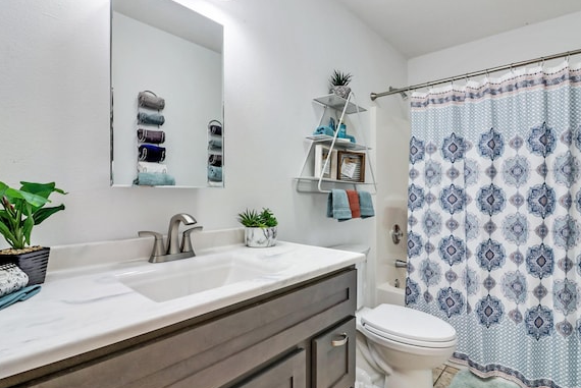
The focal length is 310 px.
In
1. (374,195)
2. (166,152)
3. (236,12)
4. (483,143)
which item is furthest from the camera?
(374,195)

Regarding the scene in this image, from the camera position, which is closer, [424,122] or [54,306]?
[54,306]

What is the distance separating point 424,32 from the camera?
7.90 feet

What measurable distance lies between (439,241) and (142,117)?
184 centimetres

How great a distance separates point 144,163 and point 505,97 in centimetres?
198

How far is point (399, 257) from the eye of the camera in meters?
2.50

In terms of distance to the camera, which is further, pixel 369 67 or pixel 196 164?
pixel 369 67

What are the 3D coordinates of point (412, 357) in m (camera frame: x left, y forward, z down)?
(-0.58, 1.41, 0.77)

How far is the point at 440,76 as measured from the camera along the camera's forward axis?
8.89 feet

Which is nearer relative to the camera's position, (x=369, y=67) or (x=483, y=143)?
(x=483, y=143)

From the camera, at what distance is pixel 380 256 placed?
2.27 meters

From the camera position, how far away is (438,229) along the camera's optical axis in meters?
1.99

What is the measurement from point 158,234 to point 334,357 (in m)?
0.72

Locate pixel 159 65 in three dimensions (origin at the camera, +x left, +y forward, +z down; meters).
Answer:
(0.48, 1.15, -0.48)

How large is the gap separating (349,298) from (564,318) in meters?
1.39

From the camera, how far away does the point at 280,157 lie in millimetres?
1624

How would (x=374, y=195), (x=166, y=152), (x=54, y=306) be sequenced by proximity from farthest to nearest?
(x=374, y=195), (x=166, y=152), (x=54, y=306)

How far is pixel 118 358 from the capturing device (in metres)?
0.53

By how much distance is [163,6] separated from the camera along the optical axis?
117 centimetres

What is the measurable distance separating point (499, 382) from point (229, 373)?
1.86 metres

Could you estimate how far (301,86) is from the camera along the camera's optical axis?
5.75 feet

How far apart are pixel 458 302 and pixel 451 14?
6.59ft

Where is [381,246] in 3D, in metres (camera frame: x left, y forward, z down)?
(-0.69, 2.28, 0.40)
